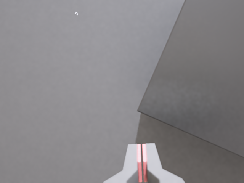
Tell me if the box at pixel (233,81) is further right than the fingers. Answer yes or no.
yes
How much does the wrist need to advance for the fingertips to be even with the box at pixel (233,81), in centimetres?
~1.3 cm
